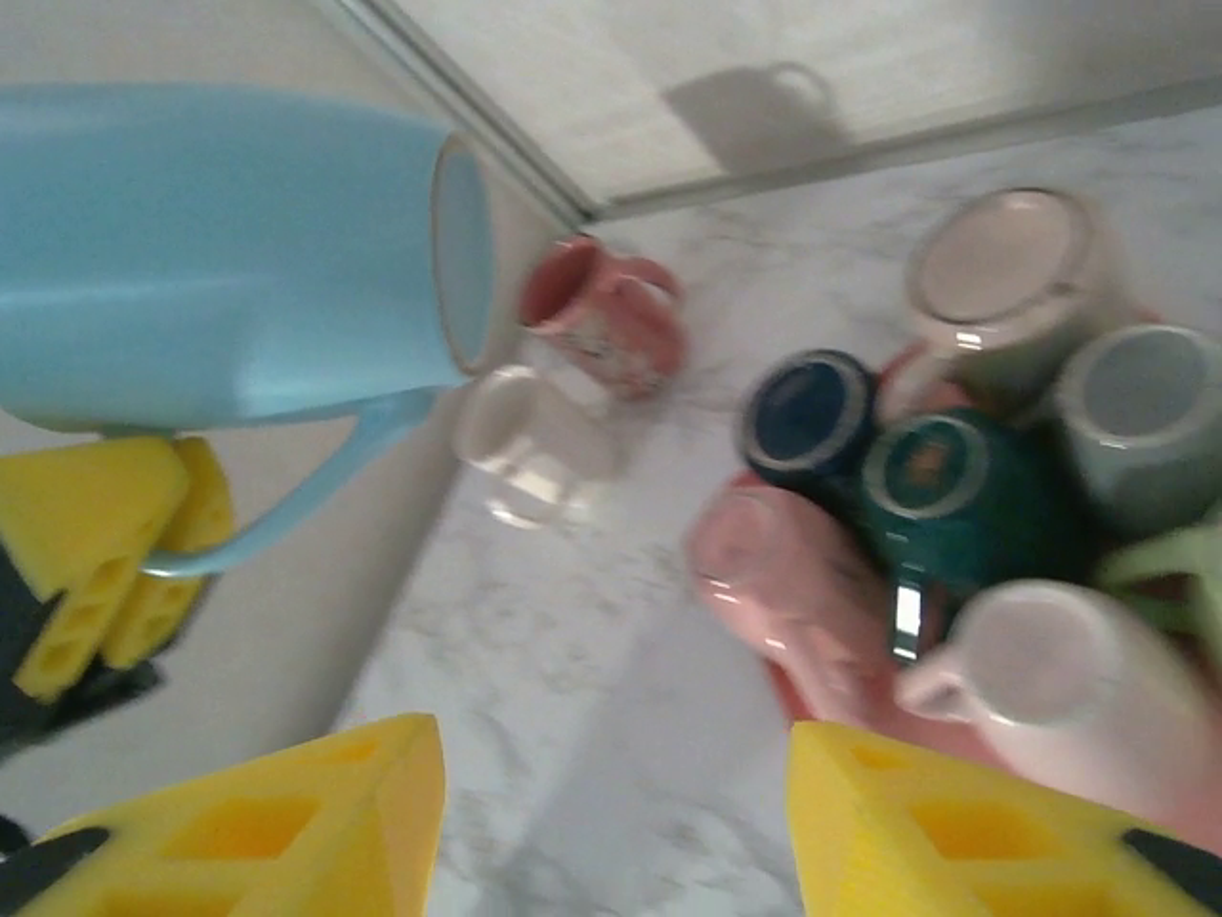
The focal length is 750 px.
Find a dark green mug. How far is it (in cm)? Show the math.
Location: (969, 507)
Endpoints: (881, 554), (1056, 473)
Apparent size = sqrt((1056 - 881)^2 + (554 - 473)^2) = 193 px
Actual size ≈ 7.7 cm
Depth = focal length * actual size / apparent size = 750 * 7.7 / 193 = 29.9 cm
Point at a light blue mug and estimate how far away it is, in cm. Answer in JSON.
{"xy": [226, 256], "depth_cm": 14.3}
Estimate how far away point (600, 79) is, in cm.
66.9
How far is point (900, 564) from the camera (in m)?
0.327
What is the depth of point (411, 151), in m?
0.156
